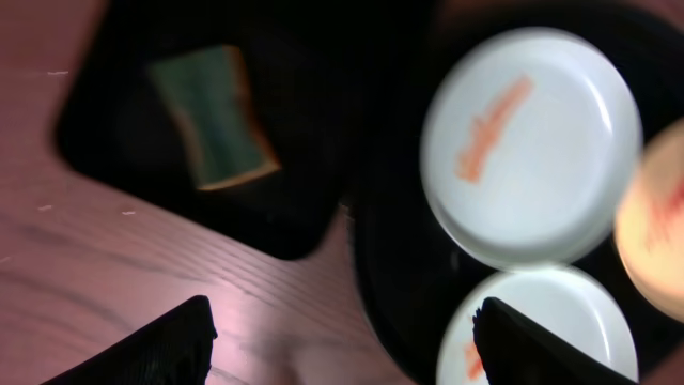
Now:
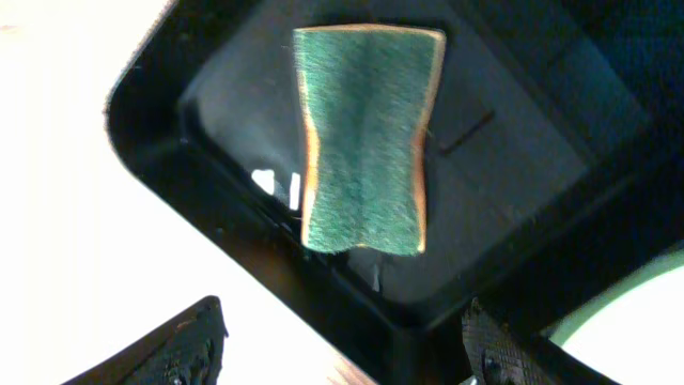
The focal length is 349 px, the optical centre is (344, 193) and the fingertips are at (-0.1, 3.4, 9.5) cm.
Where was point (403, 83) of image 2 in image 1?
[218, 76]
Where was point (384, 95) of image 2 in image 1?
[210, 85]
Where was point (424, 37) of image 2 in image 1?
[218, 50]
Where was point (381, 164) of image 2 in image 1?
[225, 123]
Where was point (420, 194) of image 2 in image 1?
[254, 132]
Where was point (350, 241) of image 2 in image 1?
[227, 176]
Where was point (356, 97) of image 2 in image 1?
[196, 91]
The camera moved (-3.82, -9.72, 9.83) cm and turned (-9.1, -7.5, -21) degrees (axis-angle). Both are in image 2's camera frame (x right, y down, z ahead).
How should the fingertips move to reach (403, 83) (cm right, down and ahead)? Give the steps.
Match in image 1: (218, 76)
Lens distortion: small
Without the rotation = (218, 76) rotated by (9.1, 7.5, 21) degrees = (321, -16)
Parallax in y = -16 - 83 = -99 px
Pixels from centre = -16 - 193 = -209 px
Depth = (focal length * move down - pixels from centre * move ahead) / parallax = (349 * (-9.72) - (-209) * 9.83) / (-99) = (-3392.28 - (-2054.47)) / (-99) = -1337.81 / (-99) = 13.5 cm
Right of the camera = (x - centre x) * depth / focal length = (403 - 344) * 13.5 / 349 = 2.3 cm
Down from the camera = (y - centre y) * depth / focal length = (83 - 193) * 13.5 / 349 = -4.3 cm
Offset = (right, down, depth) - fingertips = (2.3, -4.3, 13.5) - (-0.1, 3.4, 9.5) = (2.4, -7.7, 4.0) cm
Between the fingers? no
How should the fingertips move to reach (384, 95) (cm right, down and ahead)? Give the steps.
Match in image 1: (210, 85)
Lens distortion: small
Without the rotation = (210, 85) rotated by (9.1, 7.5, 21) degrees = (310, -9)
Parallax in y = -9 - 95 = -104 px
Pixels from centre = -9 - 193 = -202 px
Depth = (focal length * move down - pixels from centre * move ahead) / parallax = (349 * (-9.72) - (-202) * 9.83) / (-104) = (-3392.28 - (-1985.66)) / (-104) = -1406.62 / (-104) = 13.5 cm
Right of the camera = (x - centre x) * depth / focal length = (384 - 344) * 13.5 / 349 = 1.5 cm
Down from the camera = (y - centre y) * depth / focal length = (95 - 193) * 13.5 / 349 = -3.8 cm
Offset = (right, down, depth) - fingertips = (1.5, -3.8, 13.5) - (-0.1, 3.4, 9.5) = (1.6, -7.2, 4.0) cm
Between the fingers? no
